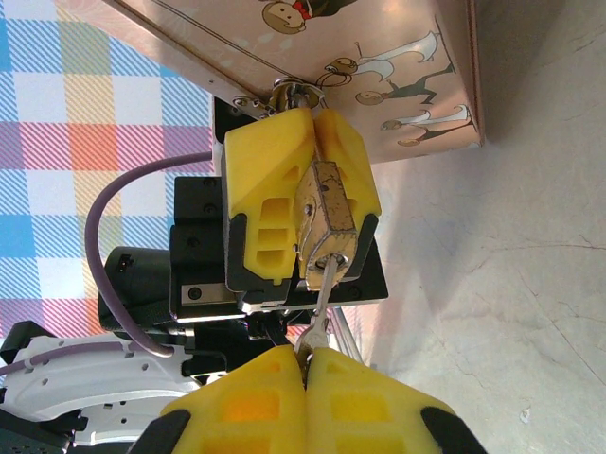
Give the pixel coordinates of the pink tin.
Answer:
[379,57]

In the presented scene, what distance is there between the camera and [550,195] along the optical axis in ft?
0.543

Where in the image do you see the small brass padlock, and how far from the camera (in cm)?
(328, 213), 10.6 cm

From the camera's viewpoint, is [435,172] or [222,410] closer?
[222,410]

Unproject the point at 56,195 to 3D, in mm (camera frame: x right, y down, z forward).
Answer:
(-471, -64, 717)

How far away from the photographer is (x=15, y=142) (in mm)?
693

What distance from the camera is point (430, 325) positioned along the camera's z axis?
29.2 centimetres

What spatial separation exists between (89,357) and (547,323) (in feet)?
1.096

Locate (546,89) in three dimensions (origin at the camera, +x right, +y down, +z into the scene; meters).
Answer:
(0.113, -0.063, 0.168)

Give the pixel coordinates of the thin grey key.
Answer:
(324, 294)

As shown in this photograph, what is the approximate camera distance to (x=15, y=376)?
320 mm

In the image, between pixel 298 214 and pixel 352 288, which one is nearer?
pixel 298 214

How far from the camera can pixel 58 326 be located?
0.776 m

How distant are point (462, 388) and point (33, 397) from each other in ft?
1.118

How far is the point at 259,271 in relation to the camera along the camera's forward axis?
5.43 inches

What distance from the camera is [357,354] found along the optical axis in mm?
540

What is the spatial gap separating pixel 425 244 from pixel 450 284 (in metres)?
0.051

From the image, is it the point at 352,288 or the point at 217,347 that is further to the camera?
the point at 217,347

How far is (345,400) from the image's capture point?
0.072 metres

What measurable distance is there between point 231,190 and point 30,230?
793 millimetres
